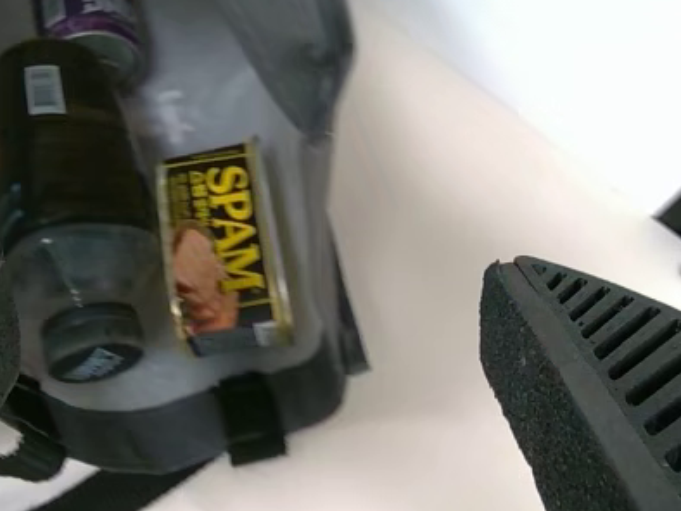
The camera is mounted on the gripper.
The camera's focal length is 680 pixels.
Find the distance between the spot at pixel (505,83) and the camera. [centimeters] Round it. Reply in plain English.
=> About 44 cm.
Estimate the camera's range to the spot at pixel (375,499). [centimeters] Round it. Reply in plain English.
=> 30 cm or so.
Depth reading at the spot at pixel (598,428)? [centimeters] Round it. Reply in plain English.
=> Its depth is about 8 cm.
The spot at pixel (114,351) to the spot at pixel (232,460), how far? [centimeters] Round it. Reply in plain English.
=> 7 cm
